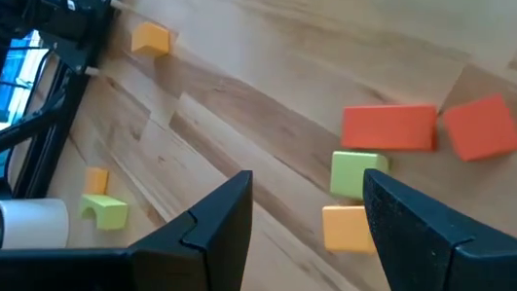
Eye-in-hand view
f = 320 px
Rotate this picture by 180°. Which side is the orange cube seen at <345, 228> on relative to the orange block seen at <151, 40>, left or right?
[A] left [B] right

[A] left

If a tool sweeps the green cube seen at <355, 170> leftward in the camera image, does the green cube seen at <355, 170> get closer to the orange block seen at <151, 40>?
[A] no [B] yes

[B] yes

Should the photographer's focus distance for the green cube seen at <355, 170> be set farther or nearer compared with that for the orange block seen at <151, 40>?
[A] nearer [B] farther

[A] nearer

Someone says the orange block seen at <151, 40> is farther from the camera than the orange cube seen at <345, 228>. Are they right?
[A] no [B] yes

[B] yes

